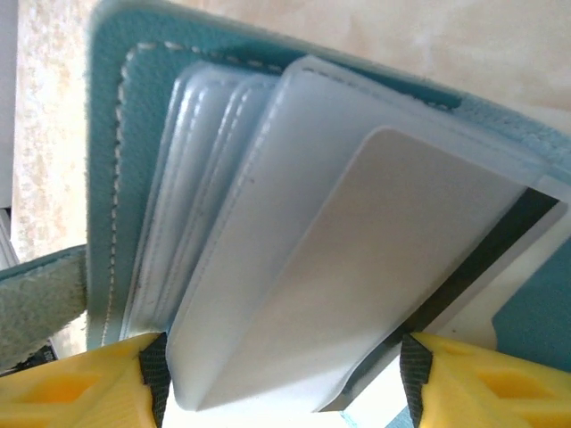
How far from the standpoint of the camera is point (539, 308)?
7.8cm

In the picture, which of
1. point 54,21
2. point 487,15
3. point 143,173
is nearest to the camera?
point 143,173

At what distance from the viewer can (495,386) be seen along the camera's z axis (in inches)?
2.78

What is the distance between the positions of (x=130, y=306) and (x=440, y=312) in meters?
0.08

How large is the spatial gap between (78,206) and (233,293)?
0.27m

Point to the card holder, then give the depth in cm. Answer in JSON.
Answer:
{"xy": [111, 134], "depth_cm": 5.7}

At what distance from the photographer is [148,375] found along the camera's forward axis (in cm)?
7.9

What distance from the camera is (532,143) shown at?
0.07 metres

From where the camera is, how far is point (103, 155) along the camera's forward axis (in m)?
0.06

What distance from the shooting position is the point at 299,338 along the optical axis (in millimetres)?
82

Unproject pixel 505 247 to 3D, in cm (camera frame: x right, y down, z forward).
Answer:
(4.9, 0.7, 7.8)

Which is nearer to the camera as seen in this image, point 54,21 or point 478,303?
point 478,303

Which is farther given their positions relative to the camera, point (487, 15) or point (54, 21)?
point (54, 21)

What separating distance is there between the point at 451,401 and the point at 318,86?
6.3 centimetres

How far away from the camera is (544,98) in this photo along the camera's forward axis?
77 millimetres

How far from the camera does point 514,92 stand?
8.1 centimetres

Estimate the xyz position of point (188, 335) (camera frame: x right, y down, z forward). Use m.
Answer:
(-0.021, 0.026, 0.077)

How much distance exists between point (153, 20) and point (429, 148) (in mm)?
46

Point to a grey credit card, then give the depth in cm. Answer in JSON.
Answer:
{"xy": [384, 267], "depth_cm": 7.4}
